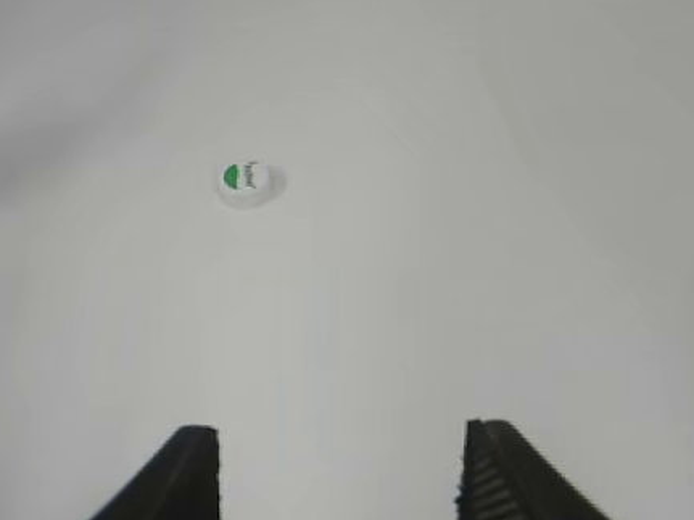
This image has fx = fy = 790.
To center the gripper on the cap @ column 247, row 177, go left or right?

Left.

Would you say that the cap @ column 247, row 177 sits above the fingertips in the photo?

Yes.

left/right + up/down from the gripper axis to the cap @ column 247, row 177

Left 4.9 cm / down 4.5 cm.

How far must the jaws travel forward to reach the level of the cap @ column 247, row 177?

About 35.5 cm.

